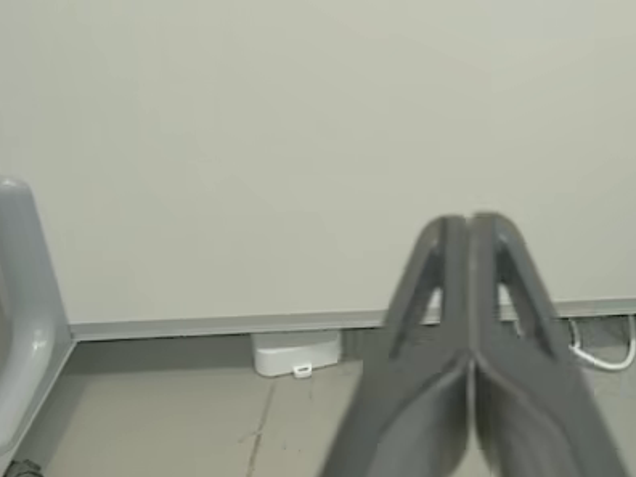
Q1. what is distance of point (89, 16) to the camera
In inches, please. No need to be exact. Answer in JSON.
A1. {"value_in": 27}

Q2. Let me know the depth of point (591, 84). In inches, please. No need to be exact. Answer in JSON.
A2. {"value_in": 27}

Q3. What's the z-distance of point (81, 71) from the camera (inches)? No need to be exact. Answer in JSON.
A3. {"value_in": 28}

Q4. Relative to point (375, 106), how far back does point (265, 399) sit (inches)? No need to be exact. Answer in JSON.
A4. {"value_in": 6}

